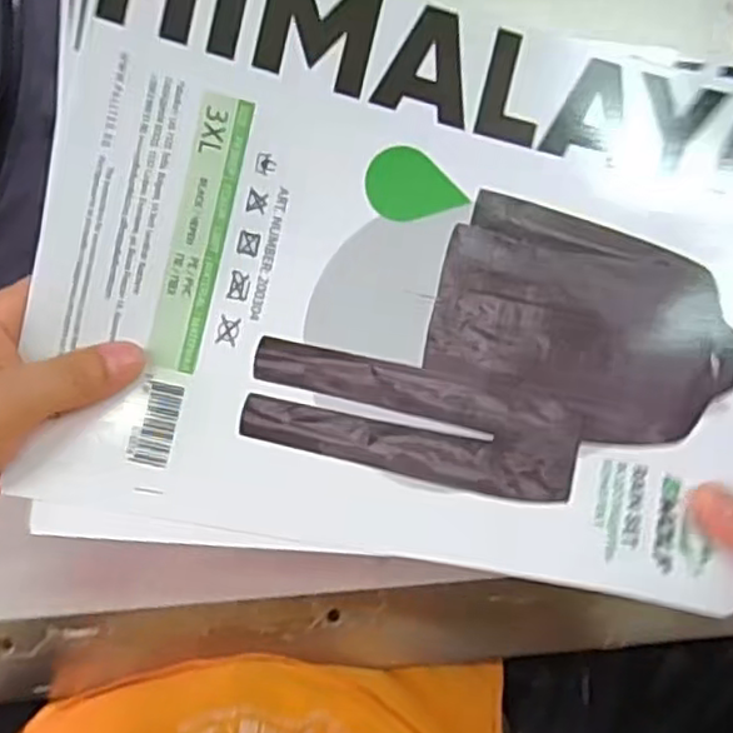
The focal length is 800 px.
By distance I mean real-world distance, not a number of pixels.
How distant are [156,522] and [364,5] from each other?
0.689 feet

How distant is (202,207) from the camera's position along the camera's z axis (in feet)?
0.984

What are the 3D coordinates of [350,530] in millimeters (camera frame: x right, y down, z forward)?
(-7, 64, 308)

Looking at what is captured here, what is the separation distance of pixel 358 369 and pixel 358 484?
0.045 meters

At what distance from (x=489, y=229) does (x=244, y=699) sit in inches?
10.02

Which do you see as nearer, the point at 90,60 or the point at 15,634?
the point at 90,60

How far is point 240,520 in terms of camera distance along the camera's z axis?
30.2cm

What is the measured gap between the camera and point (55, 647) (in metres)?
0.446

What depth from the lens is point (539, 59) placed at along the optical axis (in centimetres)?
32.0

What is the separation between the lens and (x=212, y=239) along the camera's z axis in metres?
0.303

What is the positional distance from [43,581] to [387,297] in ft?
0.912

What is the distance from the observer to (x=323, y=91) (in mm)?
306

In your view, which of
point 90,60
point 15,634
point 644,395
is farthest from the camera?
point 15,634

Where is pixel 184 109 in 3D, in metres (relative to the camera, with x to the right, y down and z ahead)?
(-0.067, -0.094, 0.293)

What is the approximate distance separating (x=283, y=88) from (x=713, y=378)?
20.1cm

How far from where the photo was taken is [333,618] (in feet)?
1.514

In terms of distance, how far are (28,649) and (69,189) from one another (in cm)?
28.9

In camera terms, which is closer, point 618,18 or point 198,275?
point 198,275

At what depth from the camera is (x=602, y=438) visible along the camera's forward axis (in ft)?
1.050

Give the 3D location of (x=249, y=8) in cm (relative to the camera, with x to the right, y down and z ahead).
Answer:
(-4.3, -13.1, 29.5)

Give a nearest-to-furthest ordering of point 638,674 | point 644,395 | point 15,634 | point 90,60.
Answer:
1. point 90,60
2. point 644,395
3. point 15,634
4. point 638,674

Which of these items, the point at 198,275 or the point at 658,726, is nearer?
the point at 198,275

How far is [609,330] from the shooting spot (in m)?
0.321
